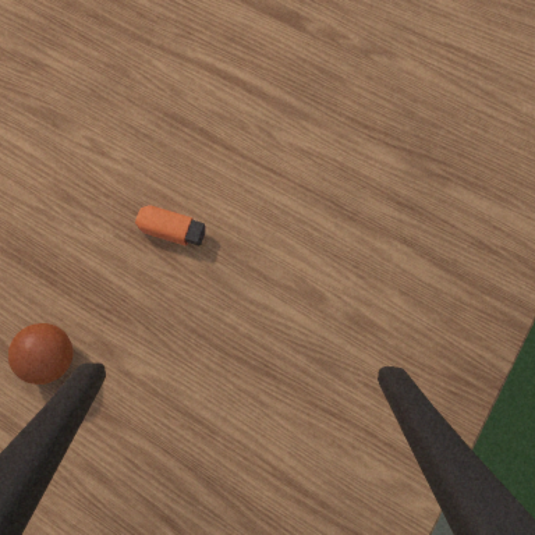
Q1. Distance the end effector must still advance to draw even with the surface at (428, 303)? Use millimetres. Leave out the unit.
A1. 256

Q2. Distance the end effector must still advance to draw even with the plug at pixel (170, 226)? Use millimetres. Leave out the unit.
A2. 279

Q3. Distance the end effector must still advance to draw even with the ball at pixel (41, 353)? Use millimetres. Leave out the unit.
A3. 212

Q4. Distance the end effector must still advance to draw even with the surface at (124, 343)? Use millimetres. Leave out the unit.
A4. 251

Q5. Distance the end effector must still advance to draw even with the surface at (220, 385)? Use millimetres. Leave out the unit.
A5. 232

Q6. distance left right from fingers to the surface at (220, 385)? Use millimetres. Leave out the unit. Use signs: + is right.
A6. -17

